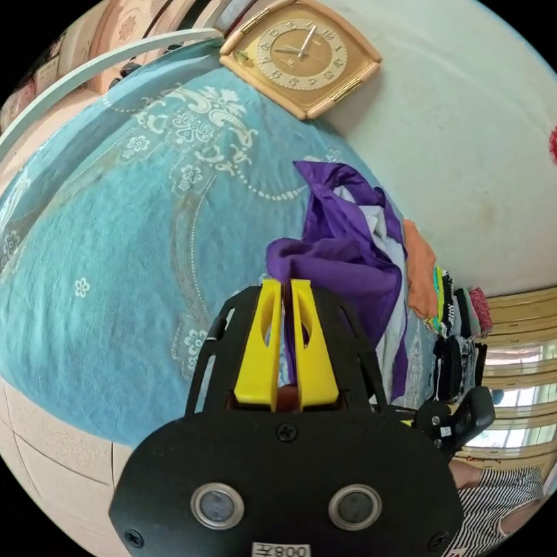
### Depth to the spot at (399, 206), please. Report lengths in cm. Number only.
86.4

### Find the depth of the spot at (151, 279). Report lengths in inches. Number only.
9.4

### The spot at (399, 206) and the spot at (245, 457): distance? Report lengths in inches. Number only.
44.8

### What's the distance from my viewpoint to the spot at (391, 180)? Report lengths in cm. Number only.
75.7

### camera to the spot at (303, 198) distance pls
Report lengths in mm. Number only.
450

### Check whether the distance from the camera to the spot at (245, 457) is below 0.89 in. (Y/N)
N.

